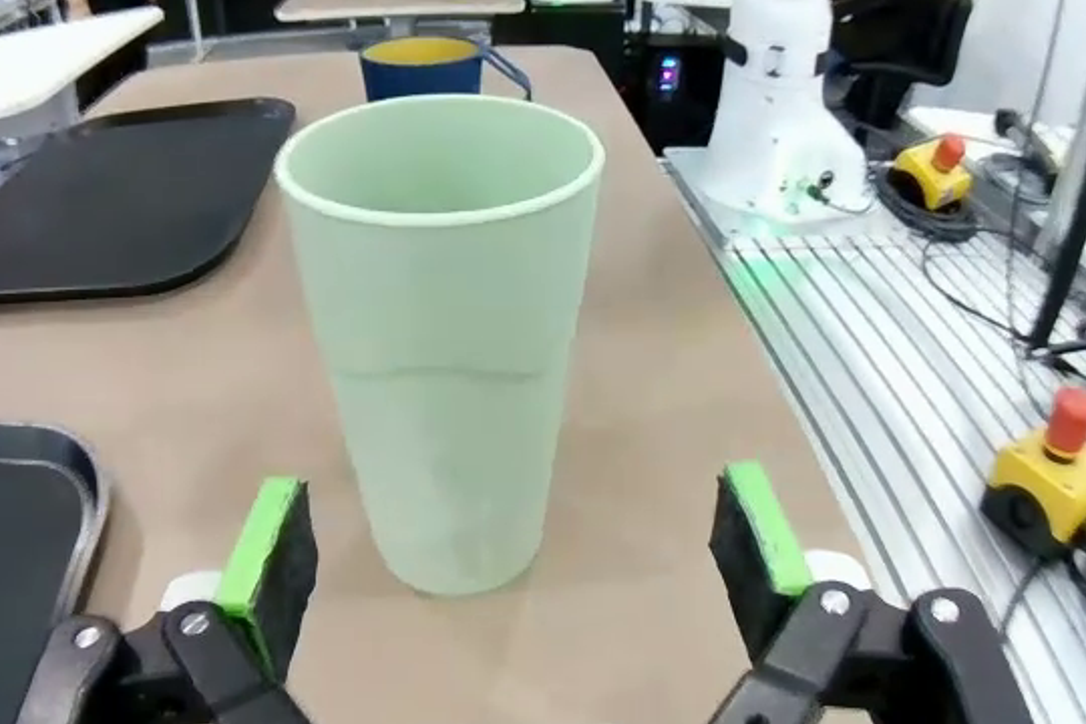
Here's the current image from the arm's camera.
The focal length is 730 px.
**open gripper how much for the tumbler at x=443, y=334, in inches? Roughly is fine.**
approx. 3 inches

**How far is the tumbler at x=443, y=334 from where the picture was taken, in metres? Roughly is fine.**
approx. 0.18 metres

